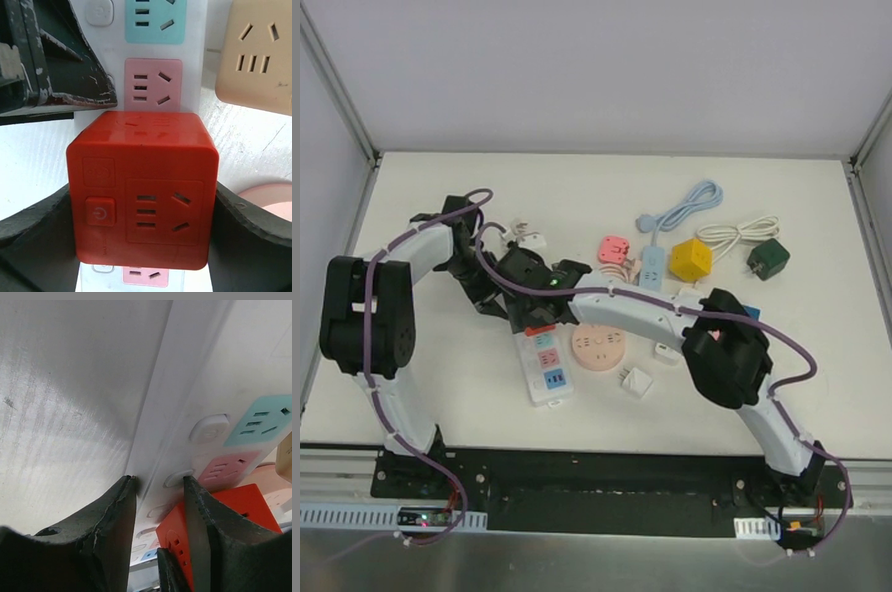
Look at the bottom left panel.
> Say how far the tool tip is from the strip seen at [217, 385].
7.4 centimeters
